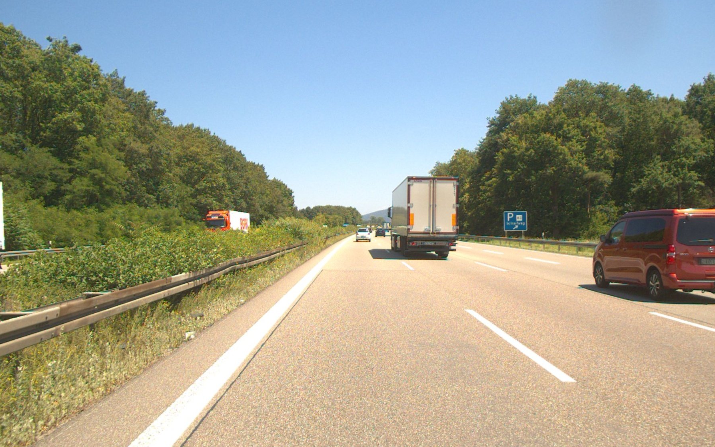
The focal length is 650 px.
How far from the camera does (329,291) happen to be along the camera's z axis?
51.1 ft

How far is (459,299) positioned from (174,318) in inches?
272

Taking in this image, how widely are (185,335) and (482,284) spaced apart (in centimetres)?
1071

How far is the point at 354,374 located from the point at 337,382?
1.52 ft

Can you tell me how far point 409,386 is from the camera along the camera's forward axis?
20.7 feet

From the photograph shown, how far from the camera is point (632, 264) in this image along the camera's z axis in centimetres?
1570

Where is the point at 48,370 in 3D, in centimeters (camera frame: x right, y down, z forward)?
(-287, 130, 606)

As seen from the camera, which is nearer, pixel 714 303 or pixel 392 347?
pixel 392 347

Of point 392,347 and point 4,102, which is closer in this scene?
point 392,347

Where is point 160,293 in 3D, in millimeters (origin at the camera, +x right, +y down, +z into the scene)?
(-2985, 1013, 9865)

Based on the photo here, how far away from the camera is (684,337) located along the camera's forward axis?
9215 mm

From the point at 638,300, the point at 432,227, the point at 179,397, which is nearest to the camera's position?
the point at 179,397

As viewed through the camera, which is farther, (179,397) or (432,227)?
(432,227)

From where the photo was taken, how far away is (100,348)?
7421 mm

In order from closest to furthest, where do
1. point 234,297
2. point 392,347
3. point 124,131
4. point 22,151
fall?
1. point 392,347
2. point 234,297
3. point 22,151
4. point 124,131

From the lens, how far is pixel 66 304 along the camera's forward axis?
7628 mm

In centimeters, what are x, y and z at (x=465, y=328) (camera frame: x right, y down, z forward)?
(165, 154, 988)

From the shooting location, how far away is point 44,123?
234 ft

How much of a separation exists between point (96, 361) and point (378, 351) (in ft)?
10.8

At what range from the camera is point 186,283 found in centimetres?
1137

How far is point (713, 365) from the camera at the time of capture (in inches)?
286

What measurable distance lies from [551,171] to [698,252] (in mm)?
66104

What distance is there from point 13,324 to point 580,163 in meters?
76.1
